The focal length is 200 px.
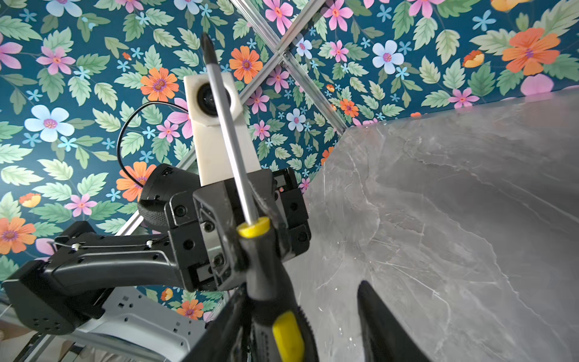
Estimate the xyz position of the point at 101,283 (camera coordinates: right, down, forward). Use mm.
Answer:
(-236, 120, 237)

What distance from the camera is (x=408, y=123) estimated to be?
589 millimetres

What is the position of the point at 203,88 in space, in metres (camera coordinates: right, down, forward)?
(-0.067, -0.054, 0.137)

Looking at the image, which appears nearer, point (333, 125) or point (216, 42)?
point (216, 42)

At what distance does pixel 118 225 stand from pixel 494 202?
896mm

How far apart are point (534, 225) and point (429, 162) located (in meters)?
0.209

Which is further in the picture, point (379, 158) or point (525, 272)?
point (379, 158)

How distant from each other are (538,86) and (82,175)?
107.0 centimetres

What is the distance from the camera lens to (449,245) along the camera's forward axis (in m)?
0.336

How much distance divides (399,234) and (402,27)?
424 millimetres

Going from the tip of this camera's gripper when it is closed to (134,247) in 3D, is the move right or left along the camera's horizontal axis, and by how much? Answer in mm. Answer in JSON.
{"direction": "left", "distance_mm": 189}

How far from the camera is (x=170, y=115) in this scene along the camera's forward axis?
0.625 metres

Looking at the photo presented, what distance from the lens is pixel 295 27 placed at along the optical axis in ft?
2.090

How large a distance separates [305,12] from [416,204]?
0.563 metres

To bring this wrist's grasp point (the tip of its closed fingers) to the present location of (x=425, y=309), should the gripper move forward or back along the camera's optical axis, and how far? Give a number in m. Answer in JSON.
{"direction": "forward", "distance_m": 0.213}

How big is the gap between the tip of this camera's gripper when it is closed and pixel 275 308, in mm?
22

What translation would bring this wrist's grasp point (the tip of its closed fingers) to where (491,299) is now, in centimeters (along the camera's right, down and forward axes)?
(24.7, 10.2, 16.9)

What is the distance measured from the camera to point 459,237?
1.087 feet

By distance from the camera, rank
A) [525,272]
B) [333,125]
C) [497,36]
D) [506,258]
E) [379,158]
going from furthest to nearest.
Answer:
[333,125] > [379,158] > [497,36] > [506,258] > [525,272]

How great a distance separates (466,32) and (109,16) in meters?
0.858

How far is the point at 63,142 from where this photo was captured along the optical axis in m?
0.531

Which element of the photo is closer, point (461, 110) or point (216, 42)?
point (461, 110)

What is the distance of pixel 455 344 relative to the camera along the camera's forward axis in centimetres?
26.3

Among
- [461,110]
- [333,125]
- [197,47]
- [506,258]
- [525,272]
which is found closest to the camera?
[525,272]

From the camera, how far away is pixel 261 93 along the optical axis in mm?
776

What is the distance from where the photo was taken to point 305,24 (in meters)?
0.612

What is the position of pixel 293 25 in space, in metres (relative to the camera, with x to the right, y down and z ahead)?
(-0.027, -0.439, 0.636)
